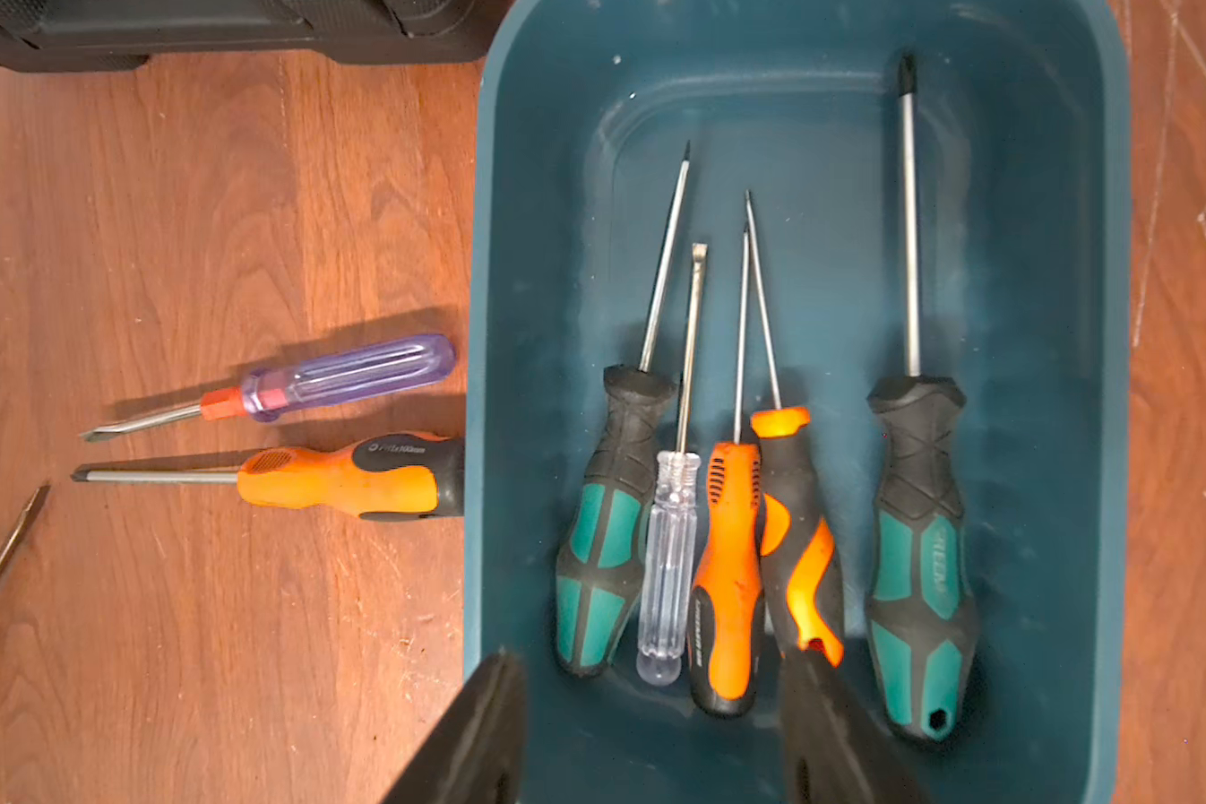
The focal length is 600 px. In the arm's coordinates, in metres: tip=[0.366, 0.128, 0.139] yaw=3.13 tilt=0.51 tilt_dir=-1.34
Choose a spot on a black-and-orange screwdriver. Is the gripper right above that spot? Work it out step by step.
Black-and-orange screwdriver: at (796, 545)
Spot straight below the gripper: (711, 521)
Error right in the picture ≈ 0.028 m
Error up in the picture ≈ -0.005 m
Picture right, in the arm's axes = (cos(yaw), sin(yaw)) = (cos(3.13), sin(3.13)) = (-1.000, 0.012)
Picture up, in the arm's axes = (-sin(yaw), cos(yaw)) = (-0.012, -1.000)
Move = error right · picture right + error up · picture up = 0.028 · (-1.000, 0.012) + (-0.005) · (-0.012, -1.000) = (-0.028, 0.005) m
Goal = tip + move = (0.366, 0.128) + (-0.028, 0.005) = (0.338, 0.133) m
Length of the move = √((-0.028)² + 0.005²) = 0.028 m
Lined up (within 0.02 m)? 0.028 ≥ 0.02, so no
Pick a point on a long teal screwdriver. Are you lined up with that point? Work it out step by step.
Long teal screwdriver: at (599, 560)
Spot straight below the gripper: (711, 521)
Error right in the picture ≈ -0.036 m
Error up in the picture ≈ -0.011 m
Picture right, in the arm's axes = (cos(yaw), sin(yaw)) = (cos(3.13), sin(3.13)) = (-1.000, 0.012)
Picture up, in the arm's axes = (-sin(yaw), cos(yaw)) = (-0.012, -1.000)
Move = error right · picture right + error up · picture up = -0.036 · (-1.000, 0.012) + (-0.011) · (-0.012, -1.000) = (0.036, 0.011) m
Goal = tip + move = (0.366, 0.128) + (0.036, 0.011) = (0.402, 0.139) m
Length of the move = √(0.036² + 0.011²) = 0.038 m
Lined up (within 0.02 m)? 0.038 ≥ 0.02, so no
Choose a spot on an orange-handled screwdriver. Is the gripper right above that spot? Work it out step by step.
Orange-handled screwdriver: at (396, 478)
Spot straight below the gripper: (711, 521)
Error right in the picture ≈ -0.109 m
Error up in the picture ≈ 0.012 m
Picture right, in the arm's axes = (cos(yaw), sin(yaw)) = (cos(3.13), sin(3.13)) = (-1.000, 0.012)
Picture up, in the arm's axes = (-sin(yaw), cos(yaw)) = (-0.012, -1.000)
Move = error right · picture right + error up · picture up = -0.109 · (-1.000, 0.012) + 0.012 · (-0.012, -1.000) = (0.109, -0.013) m
Goal = tip + move = (0.366, 0.128) + (0.109, -0.013) = (0.475, 0.115) m
Length of the move = √(0.109² + (-0.013)²) = 0.110 m
Lined up (within 0.02 m)? 0.110 ≥ 0.02, so no
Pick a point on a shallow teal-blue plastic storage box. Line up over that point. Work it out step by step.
Shallow teal-blue plastic storage box: at (725, 30)
Spot straight below the gripper: (711, 521)
Error right in the picture ≈ 0.004 m
Error up in the picture ≈ 0.152 m
Picture right, in the arm's axes = (cos(yaw), sin(yaw)) = (cos(3.13), sin(3.13)) = (-1.000, 0.012)
Picture up, in the arm's axes = (-sin(yaw), cos(yaw)) = (-0.012, -1.000)
Move = error right · picture right + error up · picture up = 0.004 · (-1.000, 0.012) + 0.152 · (-0.012, -1.000) = (-0.006, -0.152) m
Goal = tip + move = (0.366, 0.128) + (-0.006, -0.152) = (0.360, -0.024) m
Length of the move = √((-0.006)² + (-0.152)²) = 0.152 m
Lined up before moving (within 0.02 m)? 0.152 ≥ 0.02, so no
